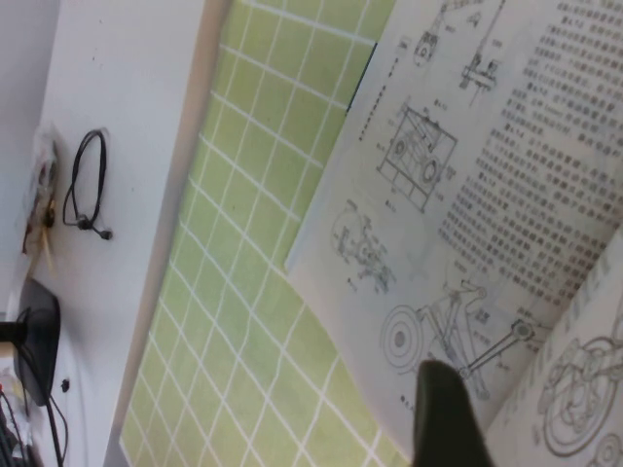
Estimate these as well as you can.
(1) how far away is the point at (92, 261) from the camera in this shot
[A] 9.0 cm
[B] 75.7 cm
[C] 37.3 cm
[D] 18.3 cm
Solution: B
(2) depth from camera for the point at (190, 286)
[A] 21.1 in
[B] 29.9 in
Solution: A
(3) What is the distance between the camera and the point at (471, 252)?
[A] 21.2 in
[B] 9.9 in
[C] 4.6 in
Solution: B
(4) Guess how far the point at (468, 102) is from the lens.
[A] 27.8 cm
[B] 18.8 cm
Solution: A
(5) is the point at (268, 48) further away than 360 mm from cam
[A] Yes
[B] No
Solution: A
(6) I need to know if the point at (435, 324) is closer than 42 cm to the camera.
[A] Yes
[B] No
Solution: A
